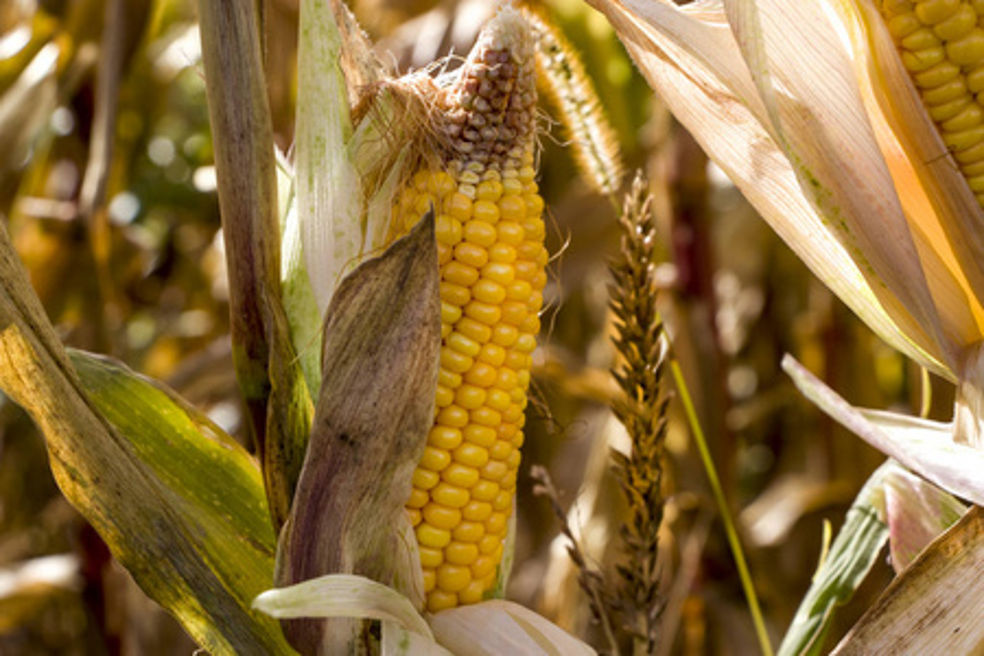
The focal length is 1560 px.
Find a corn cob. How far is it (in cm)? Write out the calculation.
Pixel: (479, 309)
Edges: (462, 602), (506, 7)
Size in pixels = sqrt((506 - 462)**2 + (602 - 7)**2) = 597 px
Physical size ~ 18.1 cm
Distance = focal length * physical size / size in pixels = 1560 * 18.1 / 597 = 47.3 cm
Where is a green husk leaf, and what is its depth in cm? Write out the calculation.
Pixel: (342, 602)
Edges: (256, 598), (418, 613)
Size in pixels = sqrt((418 - 256)**2 + (613 - 598)**2) = 163 px
Physical size ~ 4.5 cm
Distance = focal length * physical size / size in pixels = 1560 * 4.5 / 163 = 43.1 cm
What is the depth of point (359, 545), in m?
0.452
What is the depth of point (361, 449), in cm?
44.2
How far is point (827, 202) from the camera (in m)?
0.508
